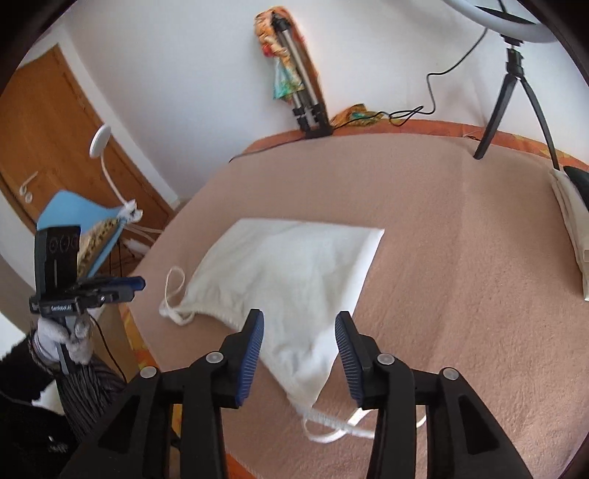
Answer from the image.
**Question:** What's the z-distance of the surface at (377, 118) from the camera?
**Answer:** From the viewpoint of this photo, the surface at (377, 118) is 42.0 centimeters away.

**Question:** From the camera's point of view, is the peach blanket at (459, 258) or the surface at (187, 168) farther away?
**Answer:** From the camera's viewpoint, the farther of the surface at (187, 168) and the peach blanket at (459, 258) is the surface at (187, 168).

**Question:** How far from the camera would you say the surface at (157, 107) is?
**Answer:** The surface at (157, 107) appears at a camera distance of 75.6 centimeters.

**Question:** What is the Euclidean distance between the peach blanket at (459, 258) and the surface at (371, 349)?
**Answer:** The peach blanket at (459, 258) and the surface at (371, 349) are 15.2 centimeters apart.

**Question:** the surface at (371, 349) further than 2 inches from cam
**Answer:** Yes

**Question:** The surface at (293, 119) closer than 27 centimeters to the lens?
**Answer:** No

